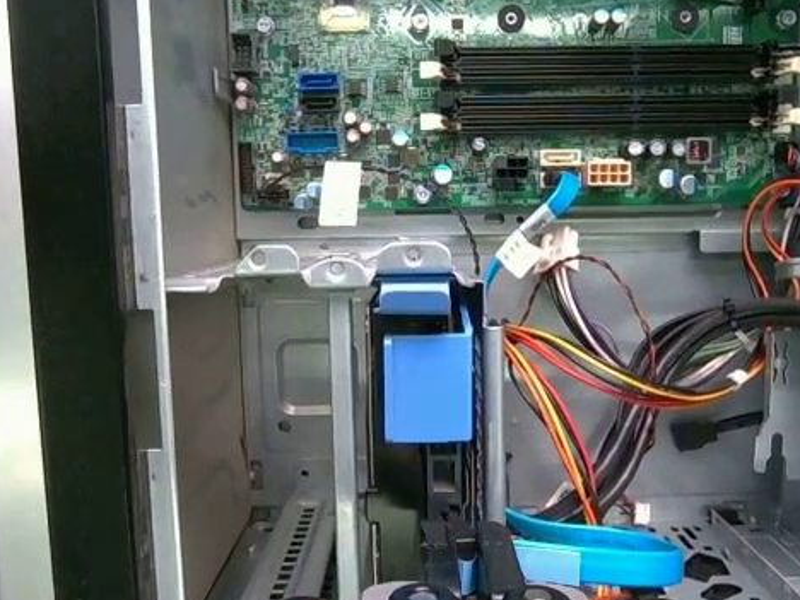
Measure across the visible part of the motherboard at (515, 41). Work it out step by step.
True size ≈ 24.4 cm
Opposite edges: (231, 41), (795, 41)
Size in the image = 795 - 231 = 564 px
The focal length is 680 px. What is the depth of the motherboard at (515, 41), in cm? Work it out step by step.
Depth = focal length × true size / size in the image = 680 × 24.4 / 564 = 29.4 cm
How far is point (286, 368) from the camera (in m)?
0.319
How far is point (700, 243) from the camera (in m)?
0.310
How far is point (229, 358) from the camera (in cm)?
29.7
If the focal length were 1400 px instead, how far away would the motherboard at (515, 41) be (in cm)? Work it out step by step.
Depth = focal length × true size / size in the image = 1400 × 24.4 / 564 = 60.6 cm
